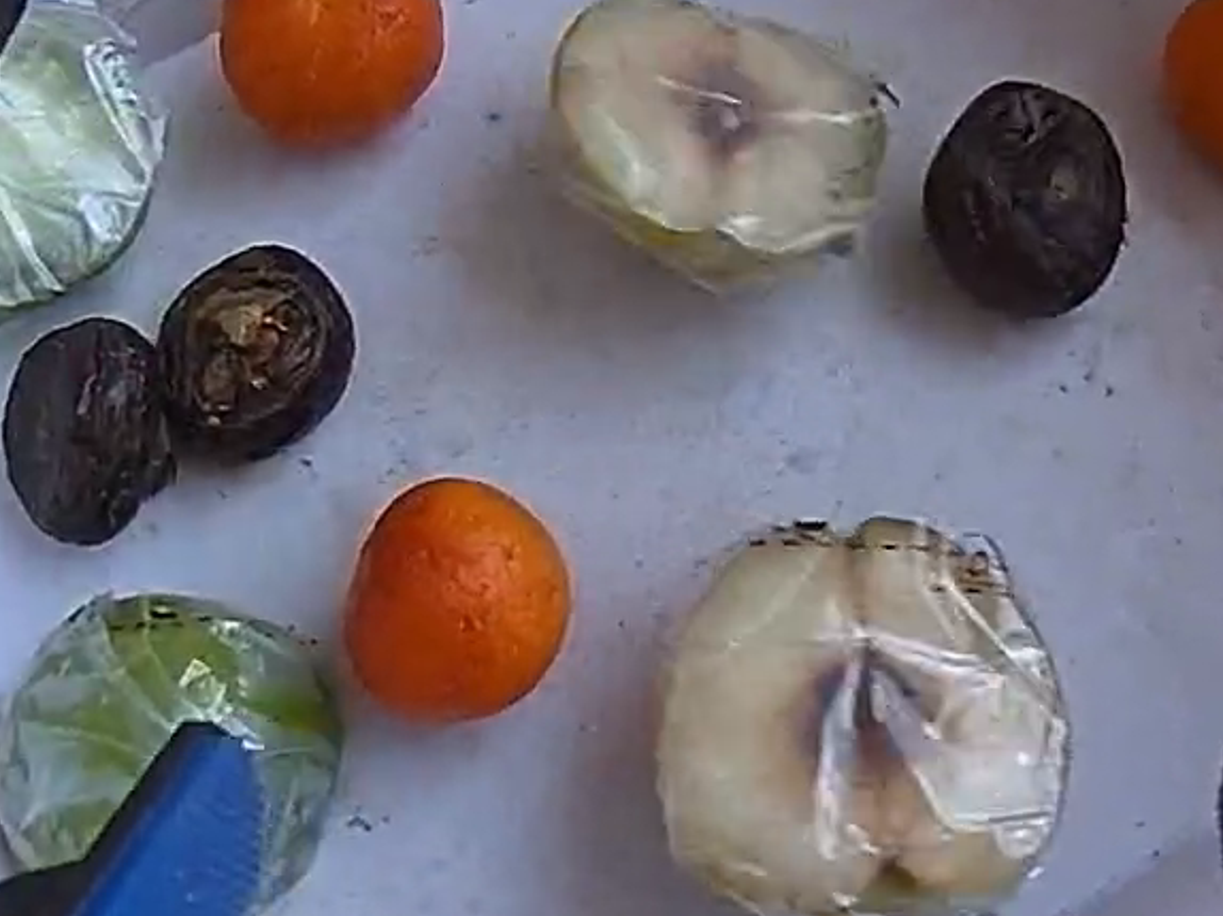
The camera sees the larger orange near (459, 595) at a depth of 8 inches.
